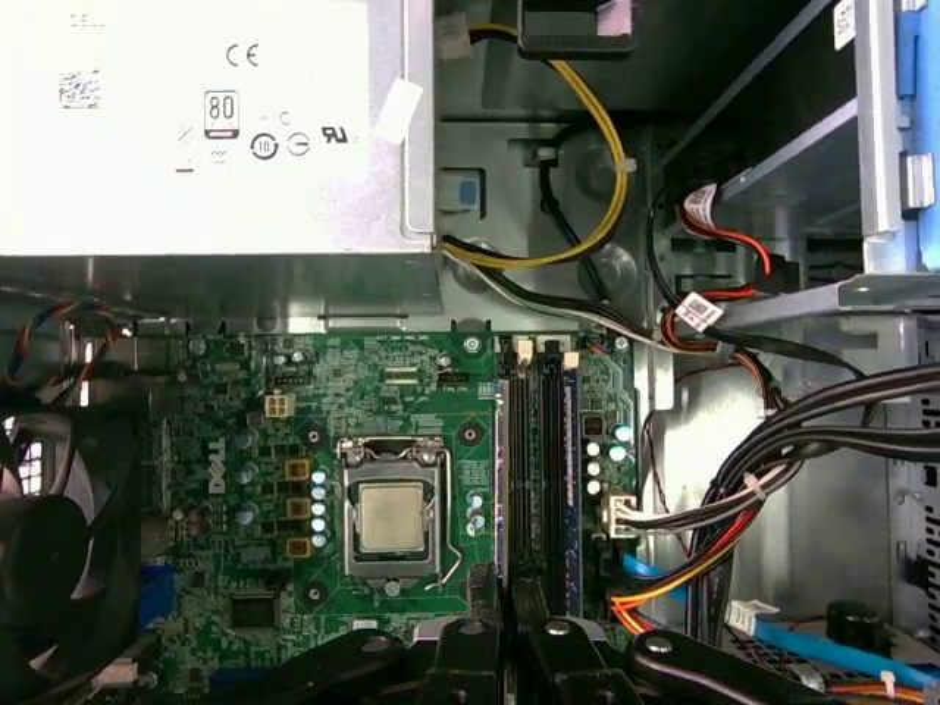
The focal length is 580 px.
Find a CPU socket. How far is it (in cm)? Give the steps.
Location: (392, 476)
Opposite edges: (394, 436), (394, 579)
Size in the image = 579 - 436 = 143 px
True size ≈ 6.7 cm
Depth = focal length * true size / size in the image = 580 * 6.7 / 143 = 27.2 cm
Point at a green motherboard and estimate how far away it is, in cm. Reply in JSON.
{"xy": [334, 476], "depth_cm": 27.9}
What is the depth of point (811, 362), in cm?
21.9
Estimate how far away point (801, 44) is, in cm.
17.6
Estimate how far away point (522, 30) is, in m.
0.146
